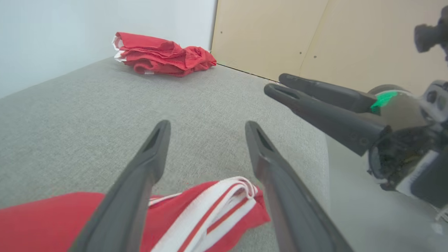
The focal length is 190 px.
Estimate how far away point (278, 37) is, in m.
1.053
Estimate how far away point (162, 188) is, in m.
0.179
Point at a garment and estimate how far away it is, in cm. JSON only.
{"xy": [151, 54], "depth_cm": 33.3}
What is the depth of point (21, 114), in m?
0.230
